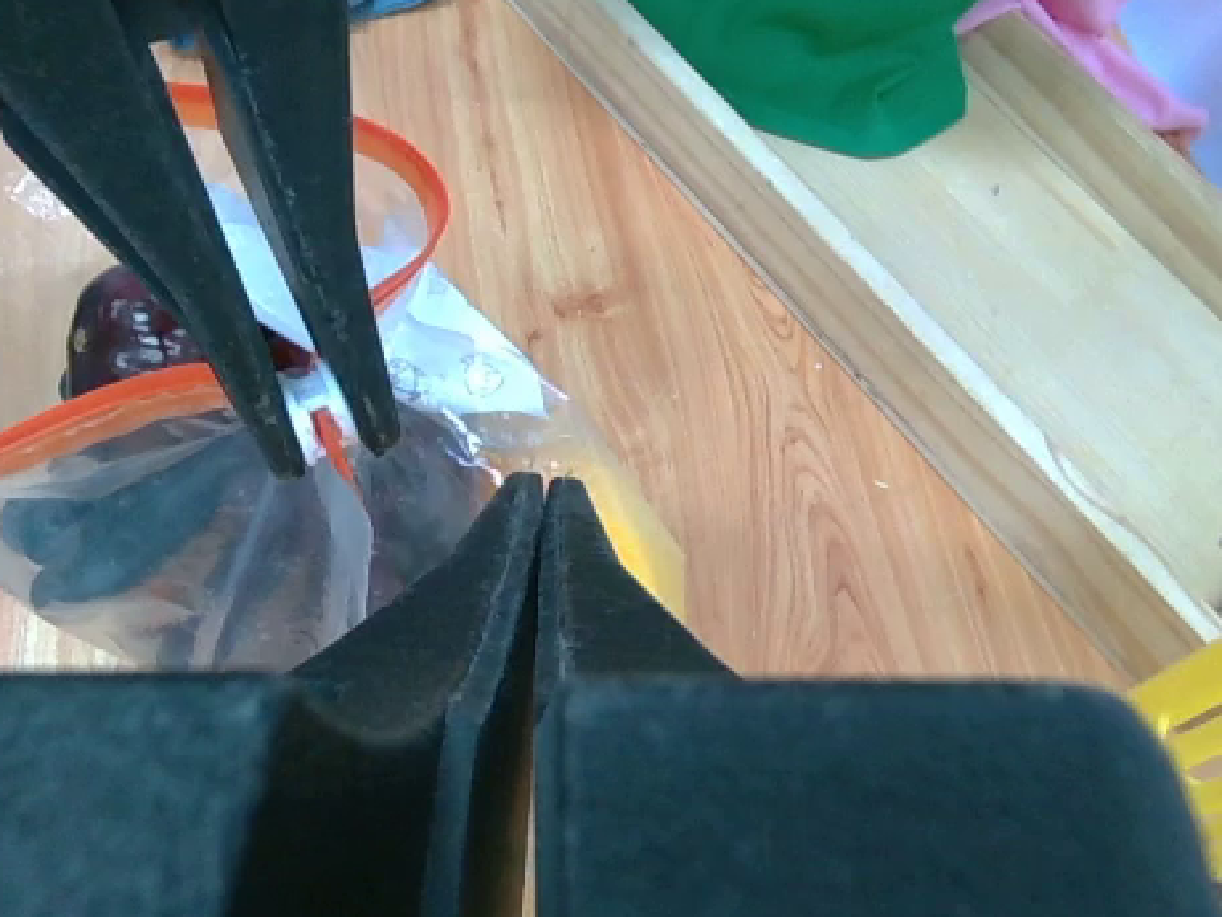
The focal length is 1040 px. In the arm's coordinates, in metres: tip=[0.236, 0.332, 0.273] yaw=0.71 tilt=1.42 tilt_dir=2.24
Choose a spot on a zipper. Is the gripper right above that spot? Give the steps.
Zipper: pixel (94, 433)
Where the gripper would land: (381, 791)
Offset right in the image ≈ -0.073 m
Offset up in the image ≈ 0.026 m
Image right, in the arm's axes = (cos(yaw), sin(yaw)) = (cos(0.71), sin(0.71)) = (0.758, 0.652)
Image up, in the arm's axes = (-sin(yaw), cos(yaw)) = (-0.652, 0.758)
Move = offset right · image right + offset up · image up = -0.073 · (0.758, 0.652) + 0.026 · (-0.652, 0.758) = (-0.072, -0.028) m
New position = tip + move = (0.236, 0.332) + (-0.072, -0.028) = (0.164, 0.304) m
Distance to move = √((-0.072)² + (-0.028)²) = 0.077 m
Lined up (within 0.02 m)? 0.077 ≥ 0.02, so no
